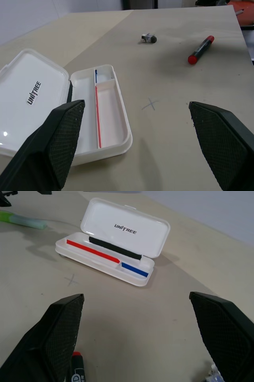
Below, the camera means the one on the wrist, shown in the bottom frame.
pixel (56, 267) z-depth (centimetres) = 27.9
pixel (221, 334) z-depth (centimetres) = 7.0
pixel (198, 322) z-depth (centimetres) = 9.1
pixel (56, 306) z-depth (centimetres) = 7.3
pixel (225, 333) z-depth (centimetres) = 6.7
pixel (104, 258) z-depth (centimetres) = 31.3
